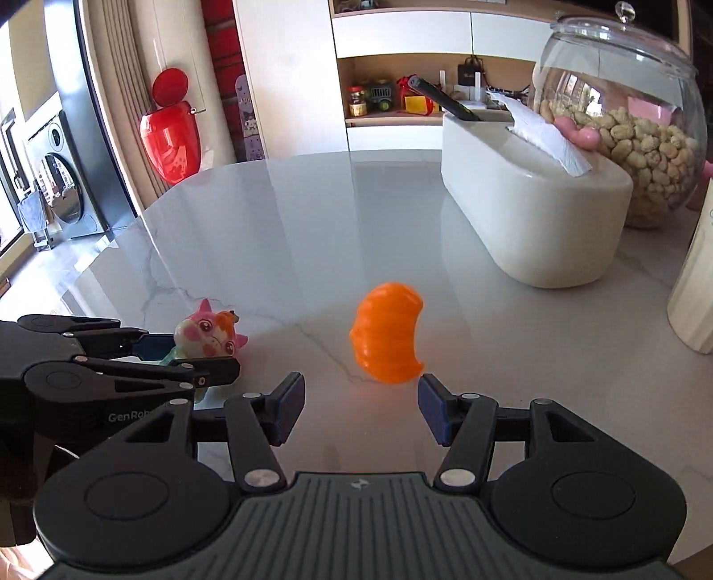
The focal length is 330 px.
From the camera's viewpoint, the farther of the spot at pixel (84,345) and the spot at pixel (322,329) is the spot at pixel (322,329).
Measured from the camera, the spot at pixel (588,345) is 7.9 in away.
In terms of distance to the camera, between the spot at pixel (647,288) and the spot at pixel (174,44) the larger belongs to the spot at pixel (174,44).
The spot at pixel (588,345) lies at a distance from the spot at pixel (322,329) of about 7.8 in.
